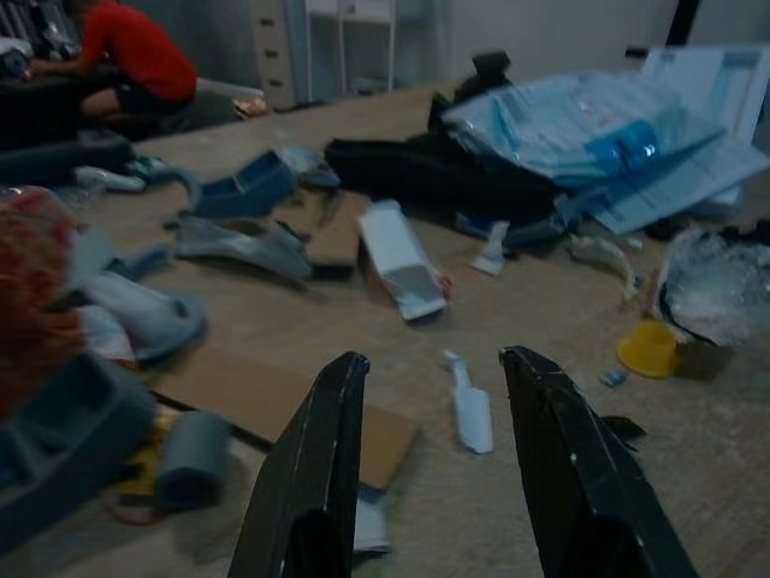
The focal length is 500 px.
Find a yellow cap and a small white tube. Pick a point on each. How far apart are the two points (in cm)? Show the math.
Yellow cap: pixel (647, 348), depth ≈ 28.0 cm
Small white tube: pixel (468, 417), depth ≈ 25.6 cm
Gap across the image ≈ 10.9 cm
Depth gap = 28.0 - 25.6 = 2.4 cm
Distance = sqrt(gap across the image^2 + depth gap^2) = sqrt(10.9^2 + 2.4^2) = 11.2 cm
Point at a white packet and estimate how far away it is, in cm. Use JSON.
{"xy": [402, 259], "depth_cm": 33.7}
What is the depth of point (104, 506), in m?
0.23
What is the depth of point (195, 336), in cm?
31.3
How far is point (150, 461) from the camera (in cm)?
23.6
